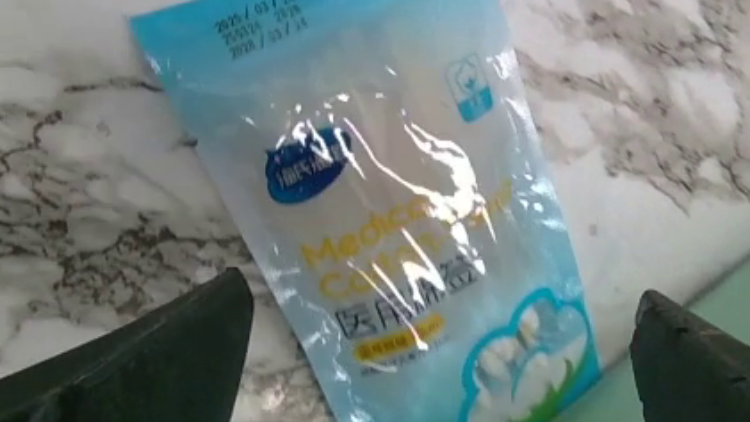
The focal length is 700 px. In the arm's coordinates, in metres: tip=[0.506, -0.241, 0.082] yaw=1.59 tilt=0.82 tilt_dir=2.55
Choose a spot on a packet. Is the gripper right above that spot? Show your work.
Packet: at (344, 86)
Going straight down, the gripper lands at: (343, 252)
Gap right in the image: about 0.005 m
Gap up in the image: about 0.045 m
Image right, in the arm's axes = (cos(yaw), sin(yaw)) = (cos(1.59), sin(1.59)) = (-0.019, 1.000)
Image up, in the arm's axes = (-sin(yaw), cos(yaw)) = (-1.000, -0.019)
Move = gap right * image right + gap up * image up = 0.005 * (-0.019, 1.000) + 0.045 * (-1.000, -0.019) = (-0.045, 0.004) m
Target = tip + move = (0.506, -0.241) + (-0.045, 0.004) = (0.461, -0.237) m
Distance to move = sqrt((-0.045)^2 + 0.004^2) = 0.045 m
Lined up (within 0.02 m)? 0.045 >= 0.02, so no
